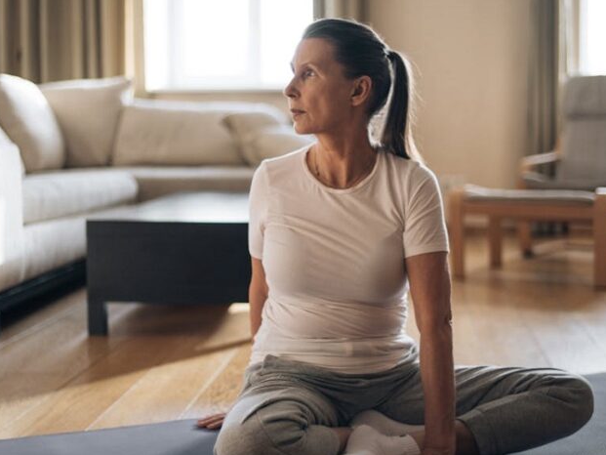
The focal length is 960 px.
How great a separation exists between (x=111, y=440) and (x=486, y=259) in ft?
10.8

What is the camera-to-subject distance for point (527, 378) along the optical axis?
166cm

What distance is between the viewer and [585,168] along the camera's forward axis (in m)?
5.08

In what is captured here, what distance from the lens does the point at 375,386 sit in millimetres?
1618

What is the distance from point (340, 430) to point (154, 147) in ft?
12.1

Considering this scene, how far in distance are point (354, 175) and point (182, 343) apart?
50.8 inches

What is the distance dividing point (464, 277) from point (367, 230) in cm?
260

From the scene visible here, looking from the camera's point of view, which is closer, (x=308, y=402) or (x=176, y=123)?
(x=308, y=402)

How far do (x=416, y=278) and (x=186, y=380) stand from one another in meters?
0.96

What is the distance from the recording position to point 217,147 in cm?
505

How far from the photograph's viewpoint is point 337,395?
1.58 m

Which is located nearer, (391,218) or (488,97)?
(391,218)

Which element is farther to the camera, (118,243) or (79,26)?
(79,26)

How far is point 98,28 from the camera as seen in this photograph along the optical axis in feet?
19.4

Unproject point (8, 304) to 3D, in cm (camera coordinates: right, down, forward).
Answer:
(-89, 23, 288)

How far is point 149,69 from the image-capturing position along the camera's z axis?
6217 mm

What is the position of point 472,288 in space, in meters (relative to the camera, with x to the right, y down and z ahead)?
(0.67, 0.24, 3.81)

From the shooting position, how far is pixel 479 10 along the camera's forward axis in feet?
19.5

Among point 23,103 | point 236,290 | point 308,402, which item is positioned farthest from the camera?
point 23,103

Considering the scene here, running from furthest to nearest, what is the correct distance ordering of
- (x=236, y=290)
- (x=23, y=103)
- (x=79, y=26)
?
(x=79, y=26) → (x=23, y=103) → (x=236, y=290)

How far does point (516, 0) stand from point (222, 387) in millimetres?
4334

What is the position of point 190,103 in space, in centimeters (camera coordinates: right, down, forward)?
(-63, -69, 542)

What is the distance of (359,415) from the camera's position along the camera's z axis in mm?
1617
